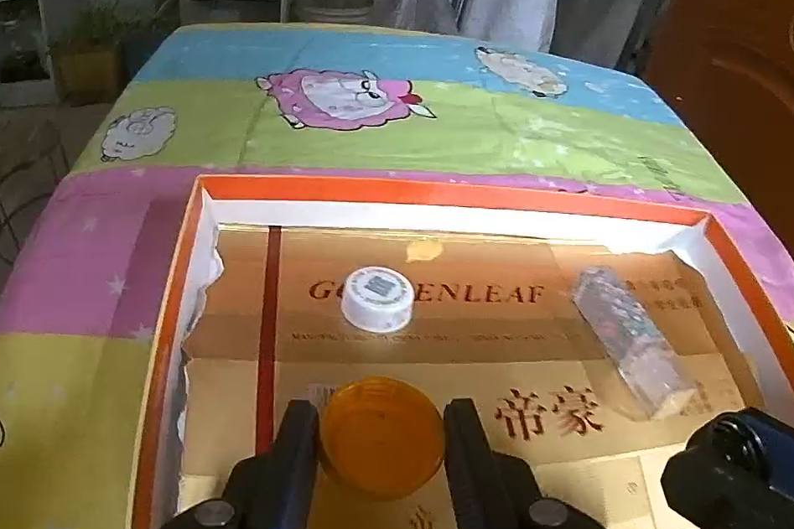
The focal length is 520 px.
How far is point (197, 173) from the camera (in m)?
0.28
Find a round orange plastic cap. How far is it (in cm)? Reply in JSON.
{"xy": [381, 435], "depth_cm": 11.6}
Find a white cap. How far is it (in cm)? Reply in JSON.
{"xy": [377, 295], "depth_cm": 21.5}
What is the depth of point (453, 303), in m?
0.24
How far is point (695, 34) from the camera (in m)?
0.78
